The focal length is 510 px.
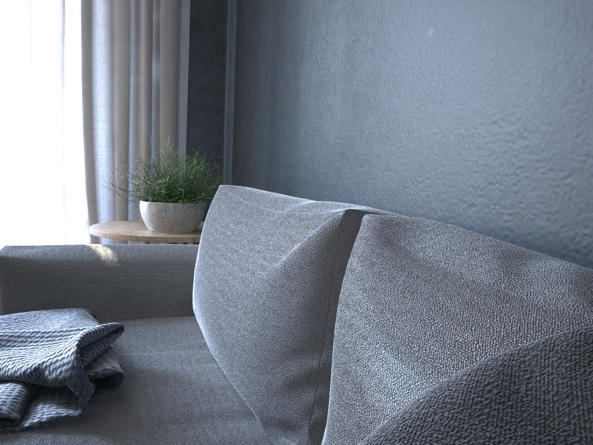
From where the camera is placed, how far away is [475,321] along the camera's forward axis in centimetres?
40

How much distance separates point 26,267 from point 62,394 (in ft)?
2.01

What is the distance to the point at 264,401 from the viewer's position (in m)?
0.78

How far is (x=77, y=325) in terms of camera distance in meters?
1.21

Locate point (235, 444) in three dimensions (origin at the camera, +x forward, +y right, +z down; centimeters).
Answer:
(80, -10, 33)

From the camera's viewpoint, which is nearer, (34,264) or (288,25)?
(34,264)

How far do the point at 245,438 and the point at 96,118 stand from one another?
2.03 meters

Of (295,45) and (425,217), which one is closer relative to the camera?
(425,217)

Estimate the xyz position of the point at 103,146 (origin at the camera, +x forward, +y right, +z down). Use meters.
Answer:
(2.49, -0.93, -0.41)

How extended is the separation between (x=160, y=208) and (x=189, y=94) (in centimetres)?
119

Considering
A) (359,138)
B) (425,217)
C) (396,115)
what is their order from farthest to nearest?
1. (359,138)
2. (396,115)
3. (425,217)

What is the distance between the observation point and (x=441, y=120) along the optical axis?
98 cm

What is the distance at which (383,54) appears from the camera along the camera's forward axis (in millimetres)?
1194

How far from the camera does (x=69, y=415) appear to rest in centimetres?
81

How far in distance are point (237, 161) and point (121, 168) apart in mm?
563

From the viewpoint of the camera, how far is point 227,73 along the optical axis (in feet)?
9.23

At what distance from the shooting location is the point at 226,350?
35.7 inches

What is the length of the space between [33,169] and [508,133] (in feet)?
7.24

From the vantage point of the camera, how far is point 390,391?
0.40 metres

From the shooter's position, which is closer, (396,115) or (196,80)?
(396,115)

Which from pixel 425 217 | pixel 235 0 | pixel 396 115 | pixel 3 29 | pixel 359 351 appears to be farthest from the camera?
pixel 235 0

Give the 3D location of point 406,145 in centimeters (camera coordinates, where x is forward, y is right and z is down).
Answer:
(110, 24, -18)

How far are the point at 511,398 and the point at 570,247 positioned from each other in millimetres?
518
